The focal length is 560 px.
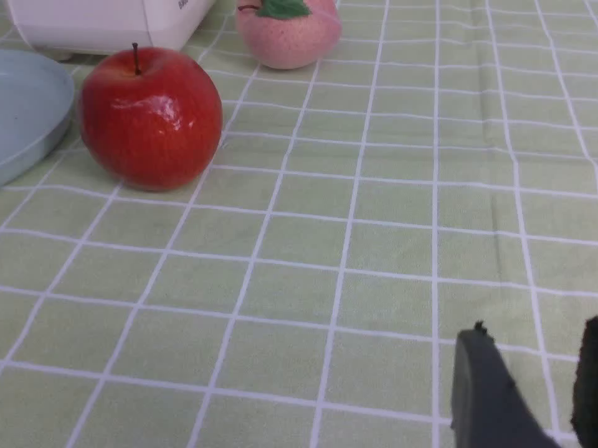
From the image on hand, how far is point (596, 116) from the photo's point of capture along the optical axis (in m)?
0.39

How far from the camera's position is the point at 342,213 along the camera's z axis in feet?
1.07

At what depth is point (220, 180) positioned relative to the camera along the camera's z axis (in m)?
0.35

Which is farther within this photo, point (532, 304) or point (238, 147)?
point (238, 147)

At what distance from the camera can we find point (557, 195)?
0.33m

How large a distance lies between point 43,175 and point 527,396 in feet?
1.00

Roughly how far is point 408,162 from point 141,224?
0.17 meters

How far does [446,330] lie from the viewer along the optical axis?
10.32 inches

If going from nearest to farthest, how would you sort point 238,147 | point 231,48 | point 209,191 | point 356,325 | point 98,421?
point 98,421 → point 356,325 → point 209,191 → point 238,147 → point 231,48

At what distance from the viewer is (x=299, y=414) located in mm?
235

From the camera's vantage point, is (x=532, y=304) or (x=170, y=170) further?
(x=170, y=170)

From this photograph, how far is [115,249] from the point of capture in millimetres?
311

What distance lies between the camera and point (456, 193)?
0.33 meters

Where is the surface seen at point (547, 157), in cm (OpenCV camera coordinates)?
(15.8, -4.2, 35.6)

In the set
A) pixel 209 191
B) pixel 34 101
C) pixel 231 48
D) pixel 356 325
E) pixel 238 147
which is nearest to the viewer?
pixel 356 325

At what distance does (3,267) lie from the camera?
0.996 feet

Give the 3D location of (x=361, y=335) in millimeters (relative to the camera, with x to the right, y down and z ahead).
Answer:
(29, 52, 262)

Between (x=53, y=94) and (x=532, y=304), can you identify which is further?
(x=53, y=94)

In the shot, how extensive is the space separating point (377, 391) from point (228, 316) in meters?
0.08

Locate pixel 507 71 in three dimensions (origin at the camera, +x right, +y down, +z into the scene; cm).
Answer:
(16.3, -11.9, 44.1)

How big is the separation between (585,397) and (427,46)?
414 mm

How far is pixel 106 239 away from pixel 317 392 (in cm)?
15.1
